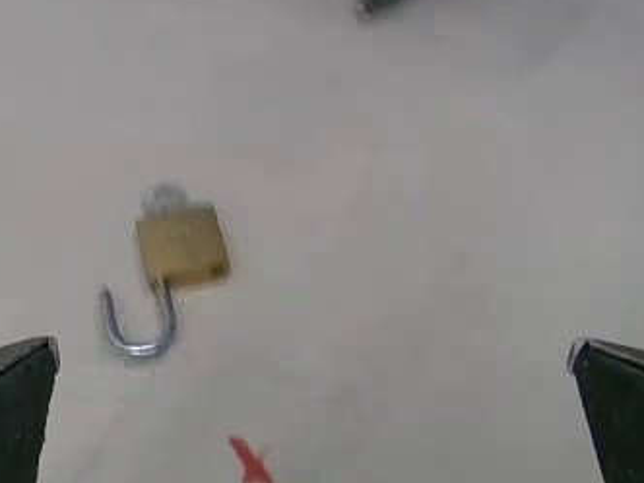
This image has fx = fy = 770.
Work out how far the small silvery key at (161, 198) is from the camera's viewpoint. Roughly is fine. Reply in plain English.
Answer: It's 22 cm away.
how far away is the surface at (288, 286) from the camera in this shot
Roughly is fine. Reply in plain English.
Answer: Maybe 21 cm.
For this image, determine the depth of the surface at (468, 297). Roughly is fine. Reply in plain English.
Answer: Roughly 21 cm from the viewpoint.
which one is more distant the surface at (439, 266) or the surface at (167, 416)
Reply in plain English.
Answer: The surface at (439, 266) is deeper.
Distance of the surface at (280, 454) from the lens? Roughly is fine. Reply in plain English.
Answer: Around 18 cm.
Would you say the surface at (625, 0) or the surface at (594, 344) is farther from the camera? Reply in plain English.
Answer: The surface at (625, 0) is farther.
